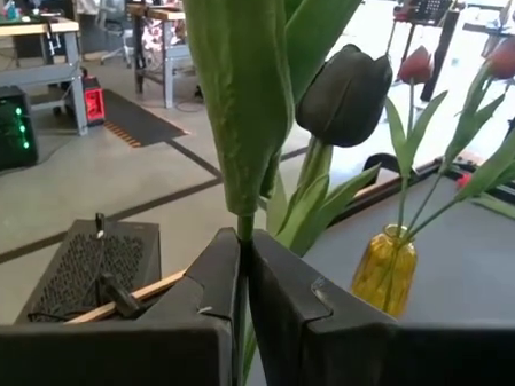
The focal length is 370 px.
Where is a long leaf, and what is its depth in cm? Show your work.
Location: (392, 115)
Opposite edges: (391, 101), (406, 177)
Size in the image = √((406 − 391)² + (177 − 101)²) = 77 px
Real size ≈ 9.0 cm
Depth = focal length × real size ÷ size in the image = 370 × 9.0 ÷ 77 = 43.2 cm
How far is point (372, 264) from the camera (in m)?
0.43
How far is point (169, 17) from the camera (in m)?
2.89
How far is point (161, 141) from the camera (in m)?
2.82
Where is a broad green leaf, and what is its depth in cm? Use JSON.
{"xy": [484, 178], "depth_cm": 33.1}
